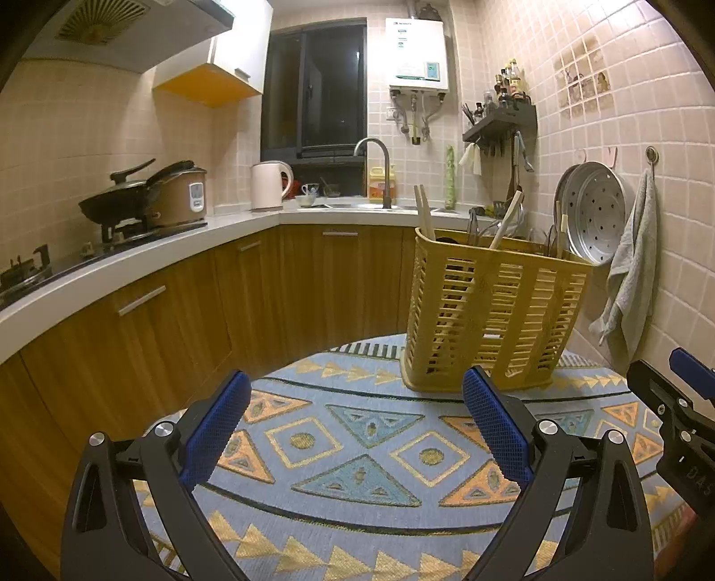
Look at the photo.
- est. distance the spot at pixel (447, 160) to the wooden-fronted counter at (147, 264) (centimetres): 155
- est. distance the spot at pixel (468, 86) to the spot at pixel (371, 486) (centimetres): 172
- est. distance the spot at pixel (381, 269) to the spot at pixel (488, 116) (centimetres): 78
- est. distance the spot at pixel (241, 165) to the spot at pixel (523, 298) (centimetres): 161
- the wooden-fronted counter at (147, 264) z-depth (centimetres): 44
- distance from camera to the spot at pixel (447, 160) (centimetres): 142
